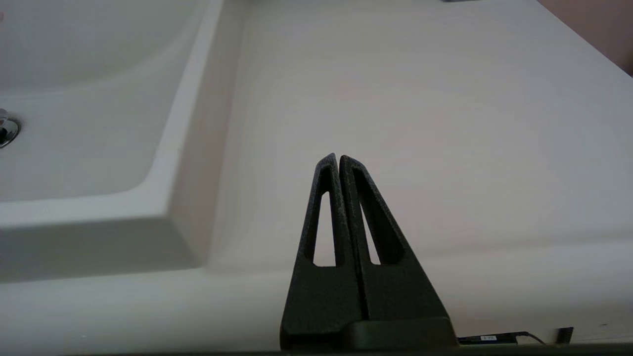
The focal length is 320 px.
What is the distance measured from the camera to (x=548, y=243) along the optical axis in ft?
0.648

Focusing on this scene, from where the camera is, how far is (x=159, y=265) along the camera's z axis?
0.606ft

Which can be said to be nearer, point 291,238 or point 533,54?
point 291,238

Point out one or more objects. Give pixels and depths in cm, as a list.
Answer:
- counter [420, 99]: 28.5 cm

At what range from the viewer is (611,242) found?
185 millimetres

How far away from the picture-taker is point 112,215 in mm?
150

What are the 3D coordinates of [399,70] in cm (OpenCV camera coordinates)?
(7.9, -10.6, 31.0)

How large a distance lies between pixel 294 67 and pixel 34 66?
321 mm

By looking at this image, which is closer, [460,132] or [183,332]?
[183,332]

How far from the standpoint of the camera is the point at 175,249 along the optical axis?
0.174 m

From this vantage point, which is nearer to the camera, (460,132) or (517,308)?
(517,308)

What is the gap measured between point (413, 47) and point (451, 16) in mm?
85

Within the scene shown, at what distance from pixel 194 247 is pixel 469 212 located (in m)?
0.176

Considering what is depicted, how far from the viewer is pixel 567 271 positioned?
0.174 meters

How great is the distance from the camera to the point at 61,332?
0.172 metres

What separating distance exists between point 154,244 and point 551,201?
9.89 inches

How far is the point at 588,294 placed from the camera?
0.561 ft

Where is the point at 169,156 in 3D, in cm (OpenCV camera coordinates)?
(-8.1, -1.2, 17.3)
